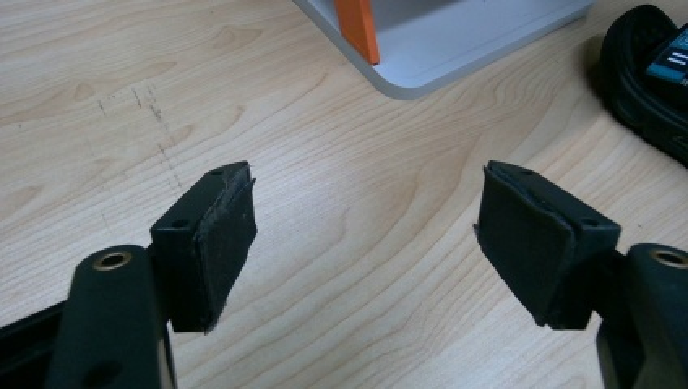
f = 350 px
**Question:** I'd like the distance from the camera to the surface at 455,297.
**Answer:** 18.0 cm.

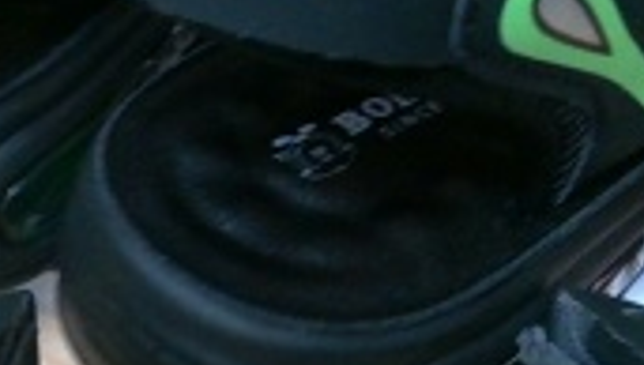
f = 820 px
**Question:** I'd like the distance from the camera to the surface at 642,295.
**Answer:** 14.0 cm.

